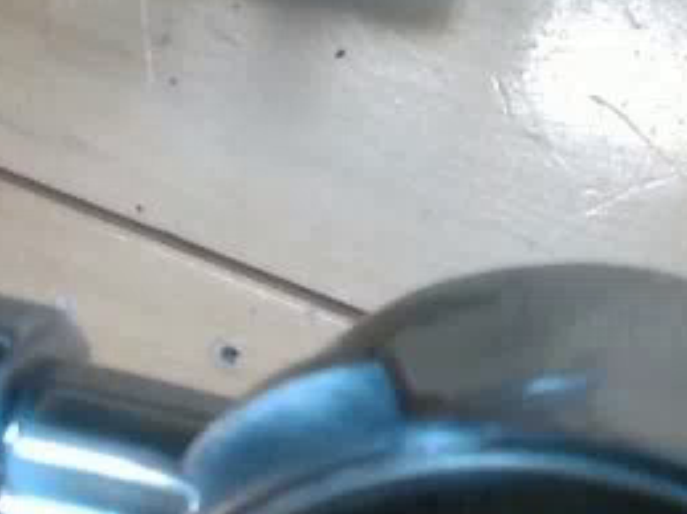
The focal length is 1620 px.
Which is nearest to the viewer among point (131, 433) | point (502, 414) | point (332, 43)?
point (502, 414)

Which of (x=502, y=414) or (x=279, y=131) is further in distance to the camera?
(x=279, y=131)

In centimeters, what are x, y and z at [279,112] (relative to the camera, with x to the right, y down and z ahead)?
(-1.1, -2.5, 28.3)

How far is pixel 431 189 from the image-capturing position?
0.899 feet

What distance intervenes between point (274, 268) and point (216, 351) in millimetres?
22

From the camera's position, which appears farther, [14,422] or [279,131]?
[279,131]

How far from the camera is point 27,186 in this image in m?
0.31

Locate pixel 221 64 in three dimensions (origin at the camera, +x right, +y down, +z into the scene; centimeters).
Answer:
(-2.1, -3.3, 28.5)

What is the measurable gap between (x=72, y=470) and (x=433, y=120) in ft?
0.51

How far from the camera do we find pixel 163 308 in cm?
30.6

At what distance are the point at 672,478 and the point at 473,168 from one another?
0.600ft

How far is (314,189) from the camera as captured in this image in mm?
284

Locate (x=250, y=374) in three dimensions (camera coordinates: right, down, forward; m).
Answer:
(-0.017, 0.022, 0.301)

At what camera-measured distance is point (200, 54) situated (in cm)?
28.6

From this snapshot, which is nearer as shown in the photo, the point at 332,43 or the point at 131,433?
the point at 131,433

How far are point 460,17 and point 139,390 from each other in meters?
0.14

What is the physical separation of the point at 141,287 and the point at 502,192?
0.249ft

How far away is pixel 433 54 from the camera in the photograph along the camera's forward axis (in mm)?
267

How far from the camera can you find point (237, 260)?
29.5 centimetres

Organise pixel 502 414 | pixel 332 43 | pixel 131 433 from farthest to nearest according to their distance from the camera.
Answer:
pixel 332 43 > pixel 131 433 > pixel 502 414

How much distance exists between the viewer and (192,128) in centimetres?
29.1

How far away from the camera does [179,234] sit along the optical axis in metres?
0.30

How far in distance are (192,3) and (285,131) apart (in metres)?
0.03
